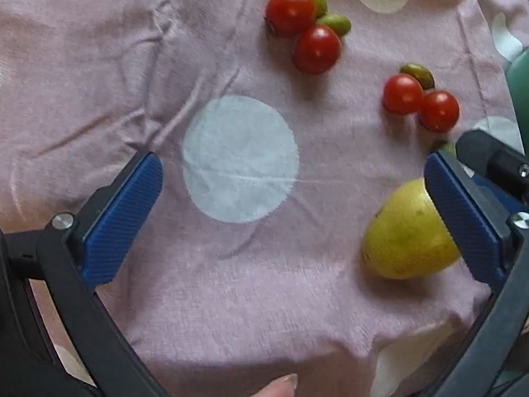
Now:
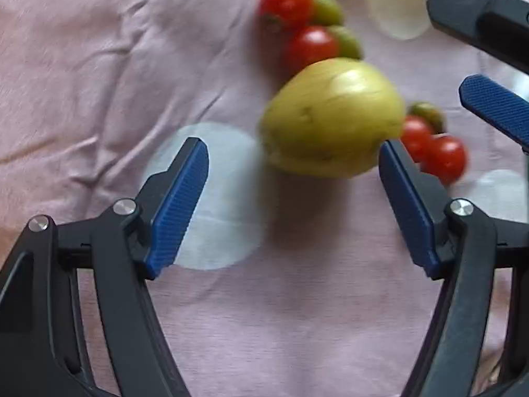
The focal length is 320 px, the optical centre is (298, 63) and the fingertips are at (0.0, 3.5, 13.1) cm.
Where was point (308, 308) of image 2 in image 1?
[338, 250]
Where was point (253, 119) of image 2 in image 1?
[268, 90]
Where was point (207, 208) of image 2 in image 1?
[238, 168]
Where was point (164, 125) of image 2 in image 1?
[196, 100]
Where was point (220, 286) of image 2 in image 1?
[257, 236]
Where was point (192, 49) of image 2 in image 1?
[209, 37]
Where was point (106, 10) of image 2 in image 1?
[136, 10]
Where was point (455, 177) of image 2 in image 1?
[451, 125]
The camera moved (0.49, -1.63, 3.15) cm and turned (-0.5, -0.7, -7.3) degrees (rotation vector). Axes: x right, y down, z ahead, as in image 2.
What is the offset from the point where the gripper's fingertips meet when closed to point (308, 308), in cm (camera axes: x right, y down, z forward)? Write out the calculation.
Same point in image 1: (338, 250)
Lens distortion: too large to triangulate
Depth by eye ≈ 12.3 cm
Right of the camera ≈ 0.5 cm
Down from the camera ≈ 12.0 cm
From the fingertips = (right, down, depth) - fingertips = (0.5, 12.0, 12.3) - (0.0, 3.5, 13.1) = (0.5, 8.5, -0.8) cm
Between the fingers? no
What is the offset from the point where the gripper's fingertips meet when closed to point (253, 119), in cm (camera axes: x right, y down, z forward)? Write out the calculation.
Same point in image 1: (268, 90)
Lens distortion: small
Corrected for the turn = (268, 90) rotated by (0.5, 0.7, 7.3) degrees = (269, 83)
Parallax in y = 83 - 119 = -36 px
Pixels from centre = 83 - 63 = 20 px
Depth = (focal length * move down - pixels from centre * move ahead) / parallax = (320 * (-1.63) - 20 * 3.15) / (-36) = (-521.6 - 63) / (-36) = -584.6 / (-36) = 16.2 cm
Right of the camera = (x - centre x) * depth / focal length = (253 - 298) * 16.2 / 320 = -2.3 cm
Down from the camera = (y - centre y) * depth / focal length = (119 - 63) * 16.2 / 320 = 2.8 cm
From the fingertips = (right, down, depth) - fingertips = (-2.3, 2.8, 16.2) - (0.0, 3.5, 13.1) = (-2.3, -0.7, 3.1) cm
Between the fingers? no
